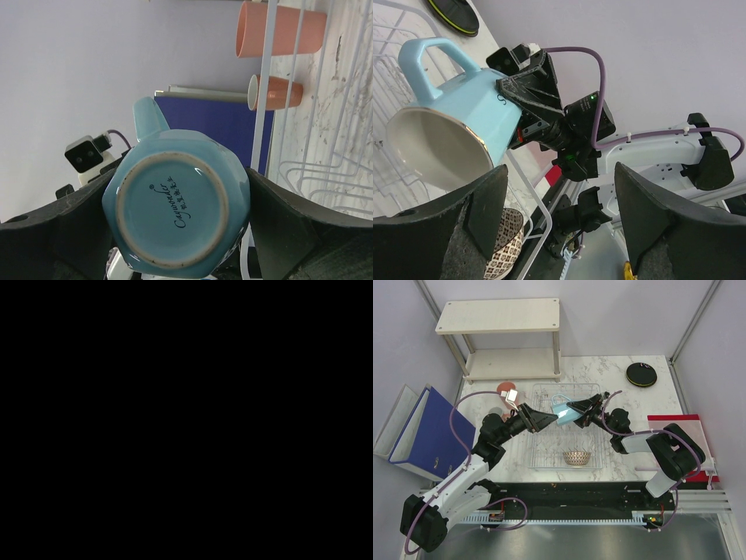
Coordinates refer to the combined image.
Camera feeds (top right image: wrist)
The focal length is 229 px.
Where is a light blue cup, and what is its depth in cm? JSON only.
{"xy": [455, 117], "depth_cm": 15.2}
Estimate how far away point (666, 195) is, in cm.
9.1
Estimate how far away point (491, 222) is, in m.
0.115
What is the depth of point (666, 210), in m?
0.074
